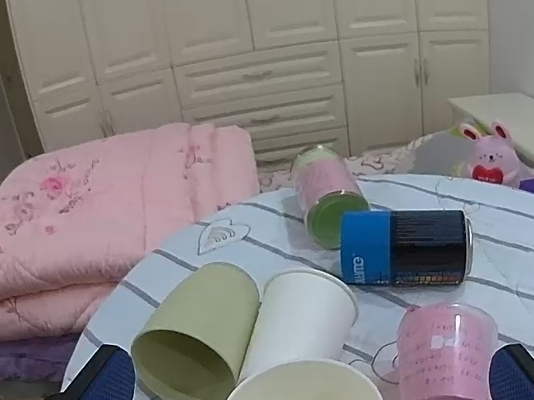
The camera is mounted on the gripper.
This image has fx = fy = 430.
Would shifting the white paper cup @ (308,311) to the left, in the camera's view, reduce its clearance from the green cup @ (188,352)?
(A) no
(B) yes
(B)
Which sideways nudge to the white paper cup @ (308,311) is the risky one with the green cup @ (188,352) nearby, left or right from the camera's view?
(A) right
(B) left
(B)
